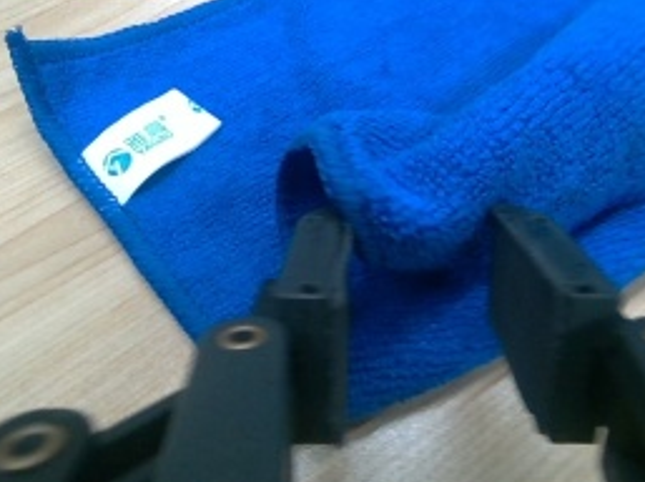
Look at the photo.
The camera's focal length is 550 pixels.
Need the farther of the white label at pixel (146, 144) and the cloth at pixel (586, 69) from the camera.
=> The white label.
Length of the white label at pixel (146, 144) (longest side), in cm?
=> 3.5 cm.
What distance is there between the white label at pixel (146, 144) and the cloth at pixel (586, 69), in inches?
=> 4.5 in.
